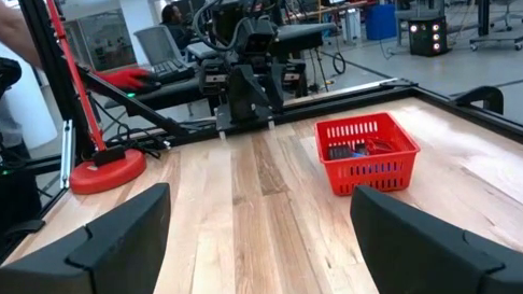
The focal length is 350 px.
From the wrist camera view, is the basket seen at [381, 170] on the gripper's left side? no
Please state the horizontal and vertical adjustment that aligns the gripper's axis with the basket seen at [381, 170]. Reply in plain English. Move 6.7 inches right and 4.9 inches down.
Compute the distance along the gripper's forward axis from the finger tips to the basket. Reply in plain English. 11.1 inches forward.
